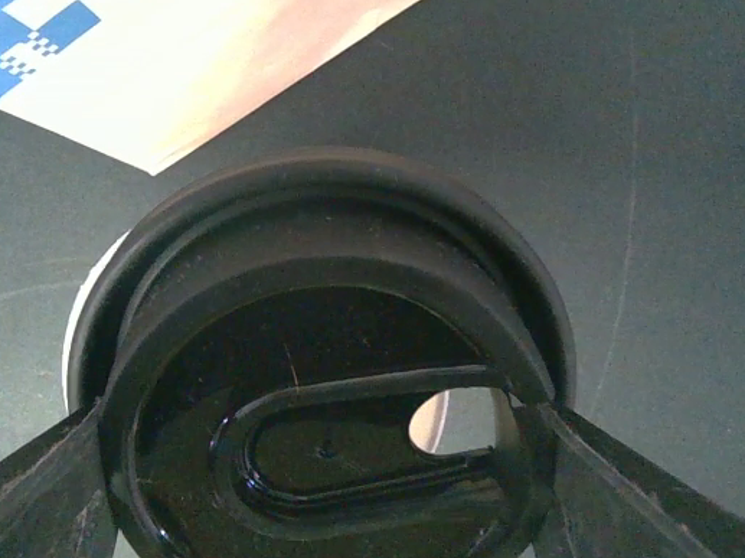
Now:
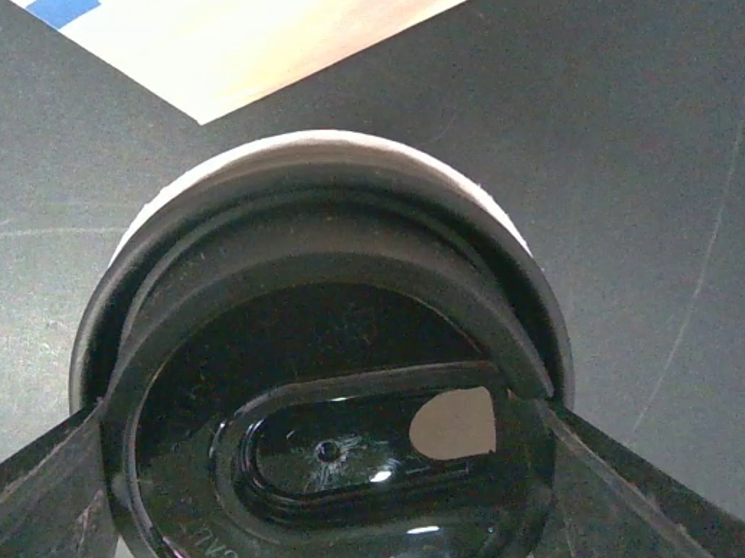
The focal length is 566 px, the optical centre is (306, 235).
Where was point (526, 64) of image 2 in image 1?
[431, 80]
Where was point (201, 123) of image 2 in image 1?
[152, 174]
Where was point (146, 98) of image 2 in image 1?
[102, 160]
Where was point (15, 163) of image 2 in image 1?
out of view
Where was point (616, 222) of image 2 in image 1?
[539, 208]
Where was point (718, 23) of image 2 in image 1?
[594, 21]
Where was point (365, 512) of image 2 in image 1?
moved
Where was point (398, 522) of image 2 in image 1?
moved
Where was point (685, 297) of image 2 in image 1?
[617, 268]
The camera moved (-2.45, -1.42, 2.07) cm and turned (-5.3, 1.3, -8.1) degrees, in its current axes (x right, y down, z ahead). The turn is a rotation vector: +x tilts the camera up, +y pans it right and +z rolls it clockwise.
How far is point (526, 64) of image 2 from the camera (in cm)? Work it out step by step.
Same point in image 1: (431, 80)
Lens distortion: small
With the camera's turn undone = (431, 80) rotated by (5.3, -1.3, 8.1) degrees = (446, 42)
Parallax in x = 446 - 526 = -80 px
Pixels from centre = 446 - 306 = 140 px
Depth = (focal length × move right - pixels from centre × move ahead) / parallax = (566 × (-2.45) - 140 × 2.07) / (-80) = (-1386.7 - 289.8) / (-80) = -1676.5 / (-80) = 21.0 cm
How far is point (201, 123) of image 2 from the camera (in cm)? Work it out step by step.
Same point in image 1: (152, 174)
Lens distortion: small
With the camera's turn undone = (152, 174) rotated by (5.3, -1.3, 8.1) degrees = (150, 97)
Parallax in x = 150 - 201 = -51 px
Pixels from centre = 150 - 306 = -156 px
Depth = (focal length × move right - pixels from centre × move ahead) / parallax = (566 × (-2.45) - (-156) × 2.07) / (-51) = (-1386.7 - (-322.92)) / (-51) = -1063.78 / (-51) = 20.9 cm
